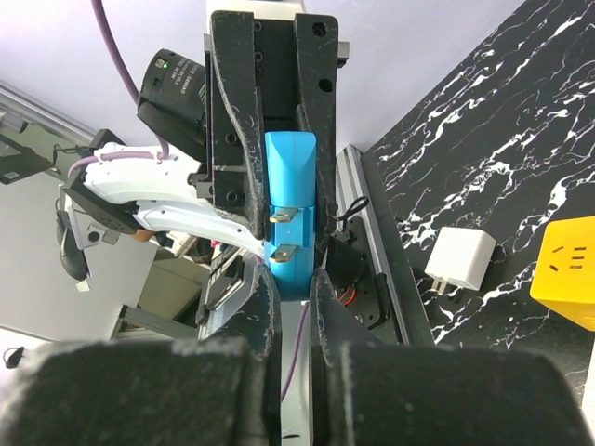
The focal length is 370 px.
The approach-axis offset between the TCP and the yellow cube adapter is 0.037 m.
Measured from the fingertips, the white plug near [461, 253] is 0.276 m away.
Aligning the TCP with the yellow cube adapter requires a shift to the right.
